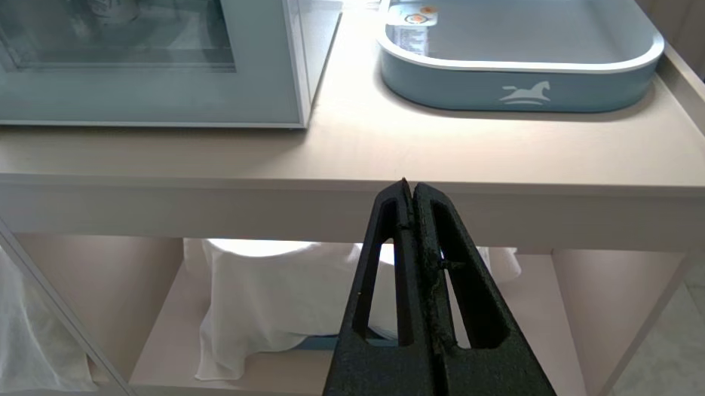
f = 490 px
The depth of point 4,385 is 88.1 cm.
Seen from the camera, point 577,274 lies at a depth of 87.4 cm.
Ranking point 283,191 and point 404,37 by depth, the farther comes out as point 404,37.
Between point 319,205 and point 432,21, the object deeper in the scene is point 432,21.
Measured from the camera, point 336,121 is 56.5 cm away.
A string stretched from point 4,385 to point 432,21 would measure 95.8 cm.
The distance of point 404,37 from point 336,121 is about 15.0 cm.
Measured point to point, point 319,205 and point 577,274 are 58.9 cm apart.
